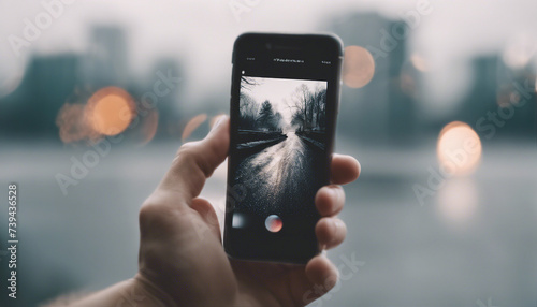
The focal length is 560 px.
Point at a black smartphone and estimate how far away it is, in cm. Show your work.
Location: (279, 143)
Edge pixels: (266, 259), (292, 35)
Apparent size = sqrt((292 - 266)^2 + (259 - 35)^2) = 226 px
Actual size ≈ 13.8 cm
Distance from the camera = focal length * actual size / apparent size = 560 * 13.8 / 226 = 34.2 cm
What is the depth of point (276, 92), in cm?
34.4
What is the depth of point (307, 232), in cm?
34.4
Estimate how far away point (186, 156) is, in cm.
34.0
